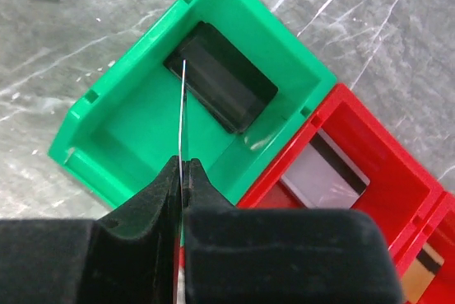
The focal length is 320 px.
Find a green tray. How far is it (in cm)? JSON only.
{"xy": [115, 140], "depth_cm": 27.9}
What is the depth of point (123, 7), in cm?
28.3
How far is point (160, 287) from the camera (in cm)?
6.4
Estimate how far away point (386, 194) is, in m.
0.279
